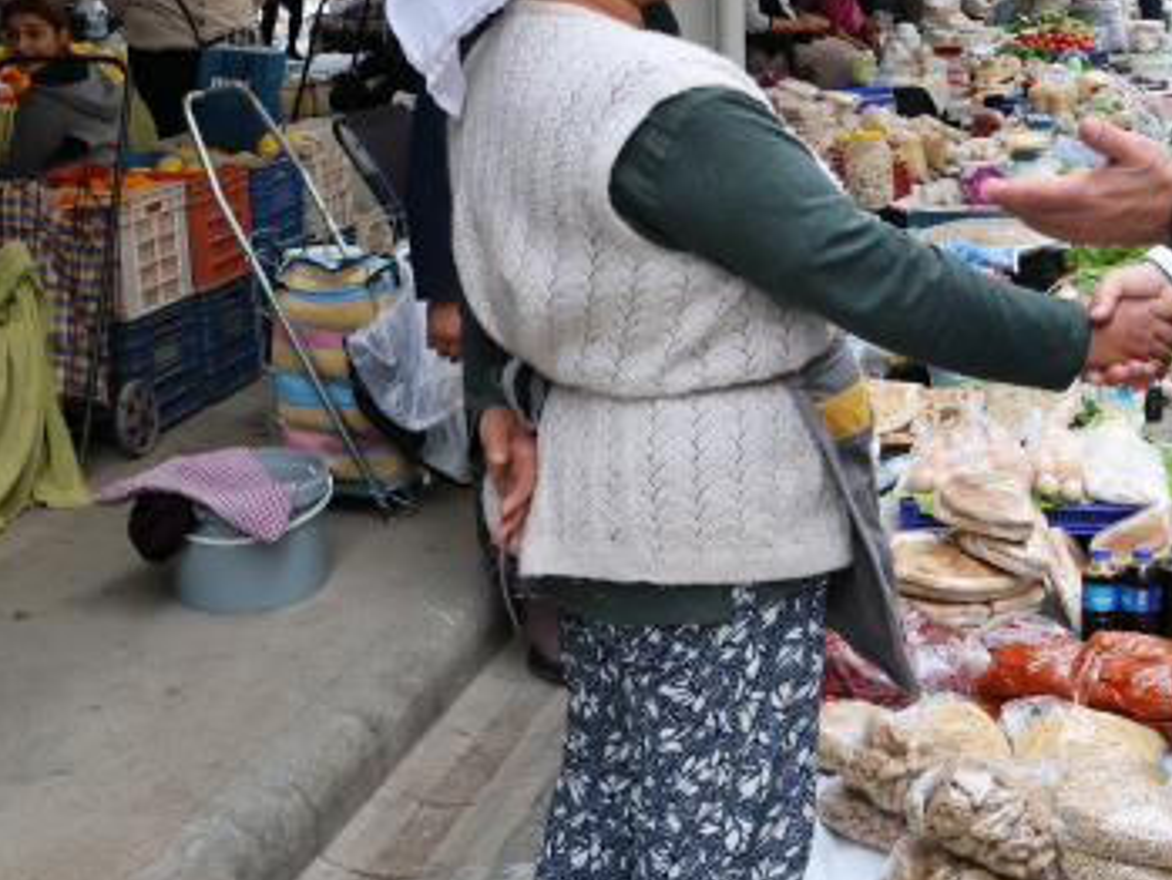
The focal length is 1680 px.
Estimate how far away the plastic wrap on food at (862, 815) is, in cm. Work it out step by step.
Edge pixels: (818, 794), (895, 844)
Real span: about 18.5 cm
Span in the image = sqrt((895 - 818)^2 + (844 - 794)^2) = 92 px
Distance = focal length * real span / span in the image = 1680 * 18.5 / 92 = 337.8 cm
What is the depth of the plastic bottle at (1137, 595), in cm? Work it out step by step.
Edge pixels: (1141, 546), (1139, 632)
Real span: about 20.7 cm
Span in the image = sqrt((1141 - 1139)^2 + (632 - 546)^2) = 86 px
Distance = focal length * real span / span in the image = 1680 * 20.7 / 86 = 404.4 cm
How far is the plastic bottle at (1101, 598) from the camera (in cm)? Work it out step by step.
Edge pixels: (1094, 547), (1090, 638)
Real span: about 21.9 cm
Span in the image = sqrt((1094 - 1090)^2 + (638 - 547)^2) = 91 px
Distance = focal length * real span / span in the image = 1680 * 21.9 / 91 = 404.3 cm
